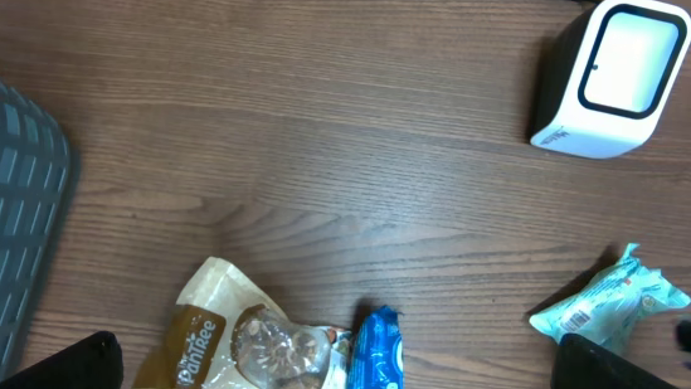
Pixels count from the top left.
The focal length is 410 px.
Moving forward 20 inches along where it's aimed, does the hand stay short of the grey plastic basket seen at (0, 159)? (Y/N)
N
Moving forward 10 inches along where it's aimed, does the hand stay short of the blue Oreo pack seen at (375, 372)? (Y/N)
N
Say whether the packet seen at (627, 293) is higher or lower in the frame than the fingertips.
higher
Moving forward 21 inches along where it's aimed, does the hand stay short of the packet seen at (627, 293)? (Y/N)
N
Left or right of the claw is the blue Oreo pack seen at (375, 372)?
right
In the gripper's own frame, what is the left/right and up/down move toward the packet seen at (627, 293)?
right 10.9 inches, down 6.5 inches
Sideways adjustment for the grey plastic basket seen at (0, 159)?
left 8.7 inches
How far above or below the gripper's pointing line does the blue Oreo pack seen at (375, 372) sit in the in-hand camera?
down 8.1 inches
